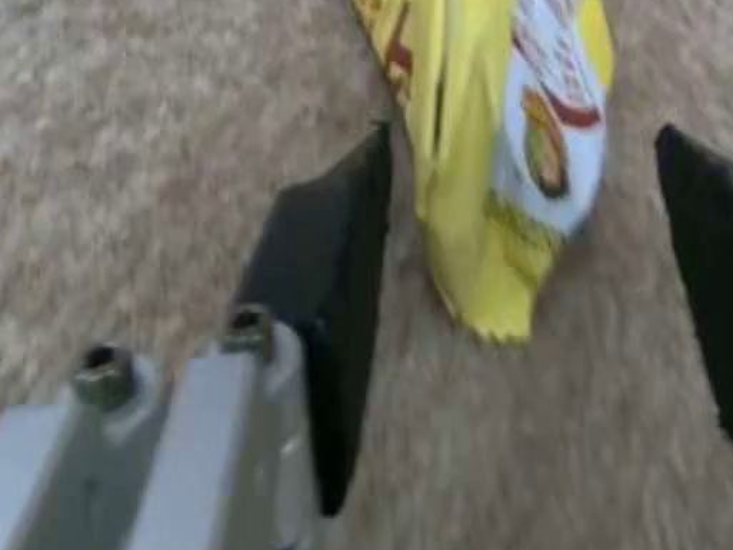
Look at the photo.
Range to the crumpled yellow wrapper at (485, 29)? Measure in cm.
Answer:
~11.7 cm.
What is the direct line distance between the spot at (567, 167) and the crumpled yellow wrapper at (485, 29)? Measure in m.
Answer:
~0.026 m.
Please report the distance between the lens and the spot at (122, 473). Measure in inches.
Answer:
~3.3 in.
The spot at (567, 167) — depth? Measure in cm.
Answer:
~12.6 cm.
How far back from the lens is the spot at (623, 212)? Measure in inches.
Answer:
~5.8 in.
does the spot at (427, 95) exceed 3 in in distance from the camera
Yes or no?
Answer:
Yes.
